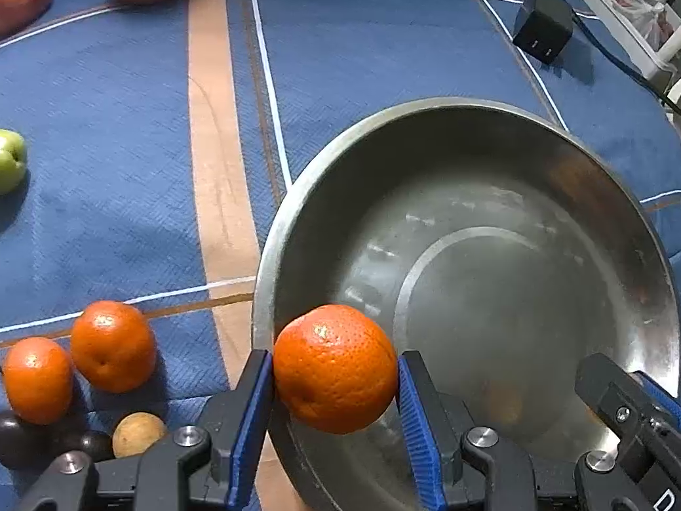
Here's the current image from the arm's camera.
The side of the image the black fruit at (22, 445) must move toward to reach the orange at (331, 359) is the right.
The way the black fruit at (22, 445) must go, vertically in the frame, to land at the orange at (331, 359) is up.
